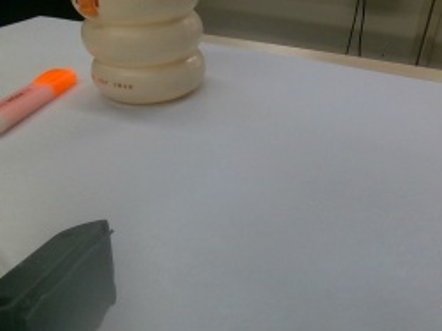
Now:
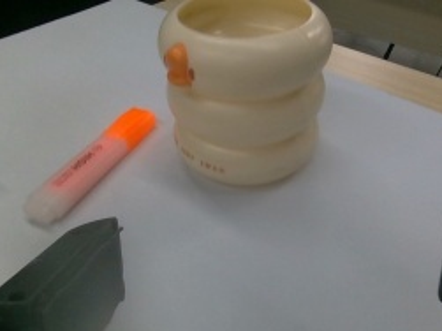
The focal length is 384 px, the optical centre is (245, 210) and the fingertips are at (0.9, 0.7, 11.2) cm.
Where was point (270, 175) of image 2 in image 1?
[169, 91]
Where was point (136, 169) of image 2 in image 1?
[63, 105]
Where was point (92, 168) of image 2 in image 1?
[24, 101]
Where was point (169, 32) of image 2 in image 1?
out of view
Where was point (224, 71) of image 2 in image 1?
out of view
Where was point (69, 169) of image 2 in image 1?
[4, 102]
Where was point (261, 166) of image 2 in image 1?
[161, 81]
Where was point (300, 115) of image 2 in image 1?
[184, 38]
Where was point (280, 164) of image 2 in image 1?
[176, 79]
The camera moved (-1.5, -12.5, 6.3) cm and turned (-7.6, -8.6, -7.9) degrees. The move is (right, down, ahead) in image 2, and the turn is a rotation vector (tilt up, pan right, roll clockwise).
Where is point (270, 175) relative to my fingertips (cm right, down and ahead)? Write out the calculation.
Same point in image 1: (169, 91)
Lens distortion: small
With the camera's turn undone = (169, 91) rotated by (7.6, 8.6, 7.9) degrees = (246, 29)
Shift in y = 29 - 175 = -146 px
Pixels from centre = 29 - 210 = -181 px
Depth = (focal length * move down - pixels from centre * move ahead) / shift = (384 * (-12.5) - (-181) * 6.3) / (-146) = (-4800 - (-1140.3)) / (-146) = -3659.7 / (-146) = 25.1 cm
Right of the camera = (x - centre x) * depth / focal length = (270 - 245) * 25.1 / 384 = 1.6 cm
Down from the camera = (y - centre y) * depth / focal length = (175 - 210) * 25.1 / 384 = -2.3 cm
Offset = (right, down, depth) - fingertips = (1.6, -2.3, 25.1) - (0.9, 0.7, 11.2) = (0.7, -3.0, 13.9) cm
Between the fingers? no
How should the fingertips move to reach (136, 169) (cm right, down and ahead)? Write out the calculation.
Same point in image 1: (63, 105)
Lens distortion: small
With the camera's turn undone = (63, 105) rotated by (7.6, 8.6, 7.9) degrees = (141, 35)
Shift in y = 35 - 169 = -134 px
Pixels from centre = 35 - 210 = -175 px
Depth = (focal length * move down - pixels from centre * move ahead) / shift = (384 * (-12.5) - (-175) * 6.3) / (-134) = (-4800 - (-1102.5)) / (-134) = -3697.5 / (-134) = 27.6 cm
Right of the camera = (x - centre x) * depth / focal length = (136 - 245) * 27.6 / 384 = -7.8 cm
Down from the camera = (y - centre y) * depth / focal length = (169 - 210) * 27.6 / 384 = -2.9 cm
Offset = (right, down, depth) - fingertips = (-7.8, -2.9, 27.6) - (0.9, 0.7, 11.2) = (-8.7, -3.6, 16.4) cm
Between the fingers? no
